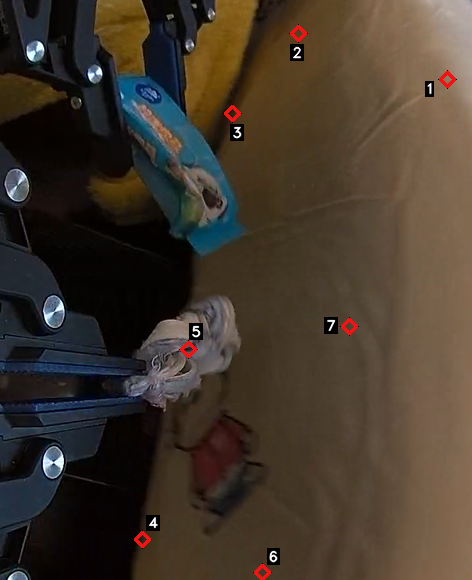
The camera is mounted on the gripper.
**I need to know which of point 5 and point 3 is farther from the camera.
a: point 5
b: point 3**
b

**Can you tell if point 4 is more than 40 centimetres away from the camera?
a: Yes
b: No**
b

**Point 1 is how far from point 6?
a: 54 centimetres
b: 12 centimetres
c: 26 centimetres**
c

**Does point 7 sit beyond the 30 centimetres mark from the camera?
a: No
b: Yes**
a

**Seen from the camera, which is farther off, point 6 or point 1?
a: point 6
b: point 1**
b

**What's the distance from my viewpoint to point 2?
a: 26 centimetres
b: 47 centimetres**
a

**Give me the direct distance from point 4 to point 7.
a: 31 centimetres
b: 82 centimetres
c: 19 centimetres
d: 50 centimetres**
c

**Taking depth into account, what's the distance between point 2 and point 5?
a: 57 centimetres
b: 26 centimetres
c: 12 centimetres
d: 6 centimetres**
b

